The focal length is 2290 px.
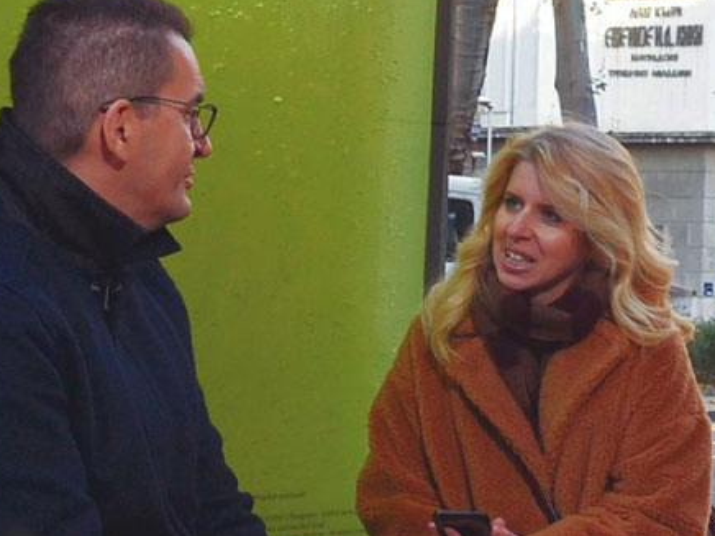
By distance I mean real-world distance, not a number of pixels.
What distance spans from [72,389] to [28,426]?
0.14 meters

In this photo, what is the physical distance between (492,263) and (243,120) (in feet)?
2.46

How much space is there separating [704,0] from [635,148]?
3.74 meters

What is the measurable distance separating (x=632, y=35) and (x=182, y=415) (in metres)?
52.2

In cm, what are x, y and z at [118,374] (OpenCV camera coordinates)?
(-31, 14, 302)

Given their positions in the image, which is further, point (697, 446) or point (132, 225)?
point (697, 446)

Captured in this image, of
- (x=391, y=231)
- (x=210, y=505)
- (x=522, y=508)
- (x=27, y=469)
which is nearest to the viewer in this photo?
(x=27, y=469)

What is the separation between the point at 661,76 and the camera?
5386cm

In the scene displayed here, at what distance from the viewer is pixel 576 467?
3.95 m

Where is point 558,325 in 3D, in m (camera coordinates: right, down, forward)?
(0.35, 0.10, 4.04)

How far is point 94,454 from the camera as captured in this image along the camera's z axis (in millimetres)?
2943

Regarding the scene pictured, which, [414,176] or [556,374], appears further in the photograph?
[414,176]

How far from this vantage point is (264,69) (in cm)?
466

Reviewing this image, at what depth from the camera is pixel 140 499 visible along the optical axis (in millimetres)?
3011

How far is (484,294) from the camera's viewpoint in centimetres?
409

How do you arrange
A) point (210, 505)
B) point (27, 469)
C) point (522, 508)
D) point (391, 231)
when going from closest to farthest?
point (27, 469) → point (210, 505) → point (522, 508) → point (391, 231)

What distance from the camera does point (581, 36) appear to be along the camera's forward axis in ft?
92.7

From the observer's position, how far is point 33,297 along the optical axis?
9.49ft

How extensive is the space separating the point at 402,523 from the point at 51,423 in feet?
4.14

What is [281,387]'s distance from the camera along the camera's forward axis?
469 cm

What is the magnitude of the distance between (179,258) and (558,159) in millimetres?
859

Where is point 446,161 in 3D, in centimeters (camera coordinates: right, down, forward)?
(19, -23, 491)

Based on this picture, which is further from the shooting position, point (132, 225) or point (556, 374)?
point (556, 374)
